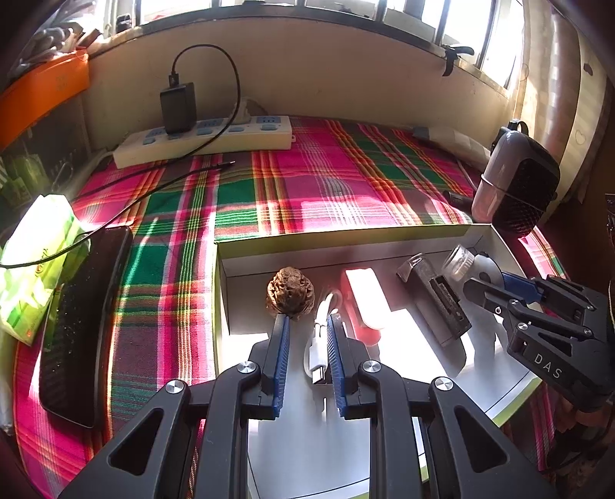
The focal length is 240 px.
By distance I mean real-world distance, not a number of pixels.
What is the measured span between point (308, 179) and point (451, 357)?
0.687 feet

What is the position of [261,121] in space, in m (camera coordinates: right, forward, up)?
(-0.064, 0.282, 0.193)

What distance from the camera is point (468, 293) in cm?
15.0

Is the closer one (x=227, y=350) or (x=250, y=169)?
(x=227, y=350)

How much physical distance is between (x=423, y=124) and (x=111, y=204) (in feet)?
1.87

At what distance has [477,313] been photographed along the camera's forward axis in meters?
0.16

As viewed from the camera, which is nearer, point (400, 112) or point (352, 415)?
point (352, 415)

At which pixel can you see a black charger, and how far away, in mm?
(176,108), 220 mm

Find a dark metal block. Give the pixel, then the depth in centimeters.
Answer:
[434, 303], 13.9 centimeters

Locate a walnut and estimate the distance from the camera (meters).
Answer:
(290,291), 0.123 meters

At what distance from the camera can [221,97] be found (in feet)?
1.02

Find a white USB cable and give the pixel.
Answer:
(317, 353)

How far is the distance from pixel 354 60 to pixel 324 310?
0.42 metres

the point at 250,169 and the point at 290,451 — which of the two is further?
the point at 250,169

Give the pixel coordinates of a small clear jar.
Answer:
(457, 261)

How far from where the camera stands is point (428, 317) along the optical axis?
0.14 meters

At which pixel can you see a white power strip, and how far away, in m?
(203, 137), 0.246 m

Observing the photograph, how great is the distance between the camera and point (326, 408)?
0.362ft

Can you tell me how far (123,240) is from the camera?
14.8cm

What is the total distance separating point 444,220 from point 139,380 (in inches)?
12.15

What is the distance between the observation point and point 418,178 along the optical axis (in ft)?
0.94

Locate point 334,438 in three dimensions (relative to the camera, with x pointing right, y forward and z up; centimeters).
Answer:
(1.5, 10.0, -9.4)

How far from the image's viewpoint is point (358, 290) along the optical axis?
0.433 feet
